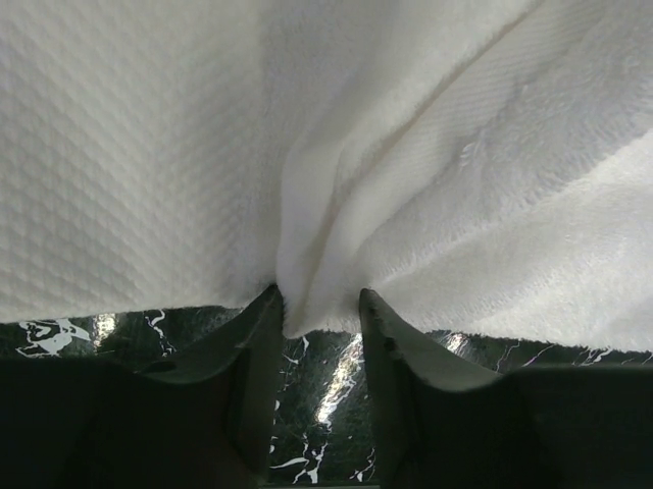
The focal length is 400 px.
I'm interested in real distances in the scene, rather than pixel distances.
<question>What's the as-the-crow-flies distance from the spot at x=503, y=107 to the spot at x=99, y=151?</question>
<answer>Somewhere around 0.125 meters.</answer>
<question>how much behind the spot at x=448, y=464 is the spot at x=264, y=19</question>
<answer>Looks like 0.072 meters.</answer>
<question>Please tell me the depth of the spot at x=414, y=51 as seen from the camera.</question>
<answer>Roughly 0.117 meters.</answer>
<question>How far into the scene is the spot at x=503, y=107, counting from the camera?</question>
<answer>Close to 0.132 meters.</answer>
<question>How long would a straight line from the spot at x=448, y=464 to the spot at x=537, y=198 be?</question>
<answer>I get 0.130 meters.</answer>
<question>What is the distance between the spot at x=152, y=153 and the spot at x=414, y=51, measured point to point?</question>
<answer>approx 0.082 meters</answer>
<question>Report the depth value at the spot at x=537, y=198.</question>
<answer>Looks like 0.141 meters.</answer>
